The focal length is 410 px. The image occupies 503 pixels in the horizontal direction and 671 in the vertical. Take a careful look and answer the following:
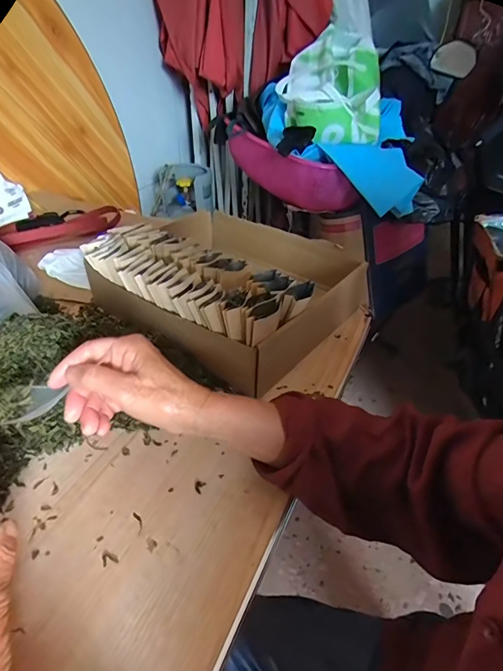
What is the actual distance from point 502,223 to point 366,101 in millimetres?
677

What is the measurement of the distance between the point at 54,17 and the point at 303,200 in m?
0.74

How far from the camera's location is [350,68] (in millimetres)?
1188

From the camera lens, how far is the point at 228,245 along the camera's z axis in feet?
2.53

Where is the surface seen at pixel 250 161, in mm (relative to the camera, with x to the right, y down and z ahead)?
(-3, -537, 1251)

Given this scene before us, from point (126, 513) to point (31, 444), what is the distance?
0.13m

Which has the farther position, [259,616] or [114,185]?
[114,185]

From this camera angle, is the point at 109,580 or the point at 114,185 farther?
the point at 114,185

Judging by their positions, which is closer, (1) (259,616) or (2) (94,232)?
(1) (259,616)

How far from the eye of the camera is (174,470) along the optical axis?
405 millimetres

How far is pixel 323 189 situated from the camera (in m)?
1.09

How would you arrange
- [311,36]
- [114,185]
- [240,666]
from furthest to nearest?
[311,36] > [114,185] > [240,666]

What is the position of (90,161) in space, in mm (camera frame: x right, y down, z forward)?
(-441, -477, 1114)

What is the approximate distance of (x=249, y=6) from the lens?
4.289 feet

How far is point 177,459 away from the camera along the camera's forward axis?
1.361 feet

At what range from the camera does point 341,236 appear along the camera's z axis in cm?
128.5

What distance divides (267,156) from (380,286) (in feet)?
2.07

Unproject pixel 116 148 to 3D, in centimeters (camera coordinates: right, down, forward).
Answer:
(-39.2, -54.3, 117.8)

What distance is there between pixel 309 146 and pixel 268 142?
0.368 feet

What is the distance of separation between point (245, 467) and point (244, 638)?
322 mm

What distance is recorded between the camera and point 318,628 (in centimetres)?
54.2

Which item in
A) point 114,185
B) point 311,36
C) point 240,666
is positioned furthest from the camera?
point 311,36

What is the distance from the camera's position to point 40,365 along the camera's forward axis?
0.42 metres
